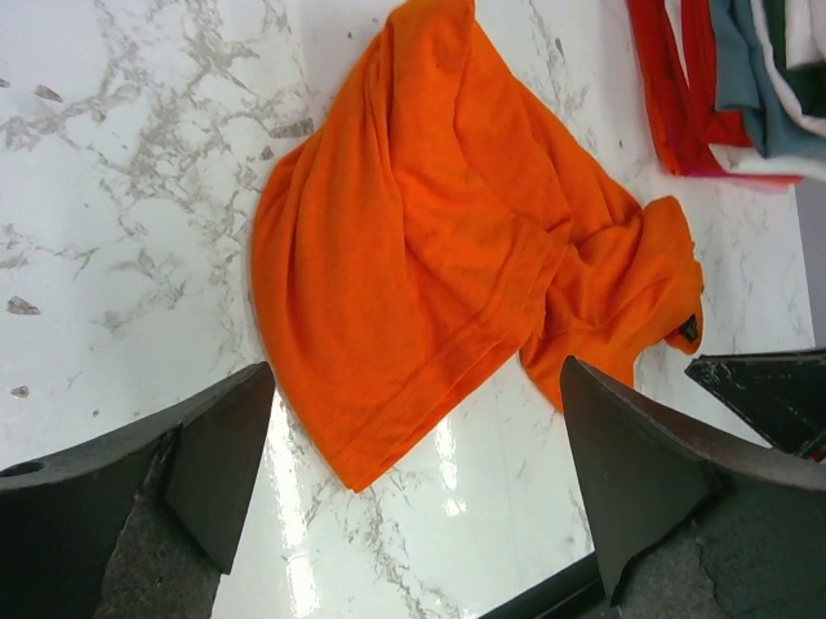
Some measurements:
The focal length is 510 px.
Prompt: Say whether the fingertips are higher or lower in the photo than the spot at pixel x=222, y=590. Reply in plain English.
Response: In the photo, the fingertips appear higher than the spot at pixel x=222, y=590.

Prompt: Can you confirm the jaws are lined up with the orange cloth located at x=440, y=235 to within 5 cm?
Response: No.

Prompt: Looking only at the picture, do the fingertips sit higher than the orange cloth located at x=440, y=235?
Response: No.

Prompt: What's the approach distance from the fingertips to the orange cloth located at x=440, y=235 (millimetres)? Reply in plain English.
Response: The remaining forward travel before the fingers are even with the orange cloth located at x=440, y=235 is 130 mm.

